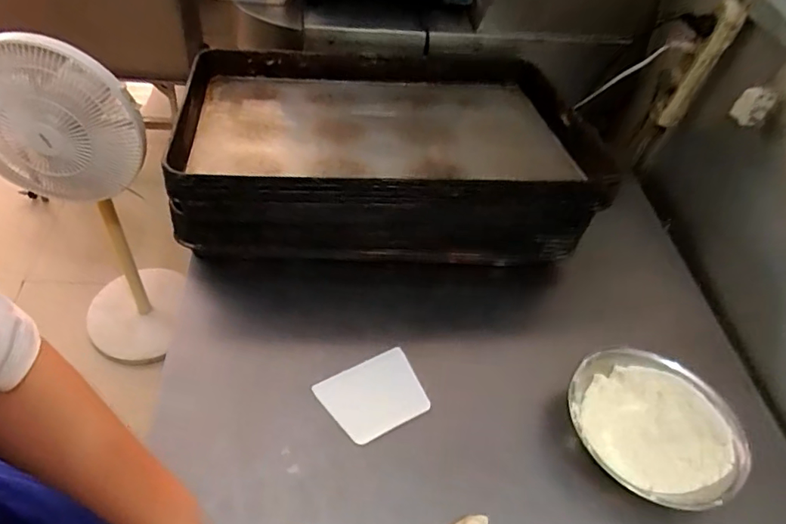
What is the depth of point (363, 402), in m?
0.640
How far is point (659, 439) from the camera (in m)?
0.586
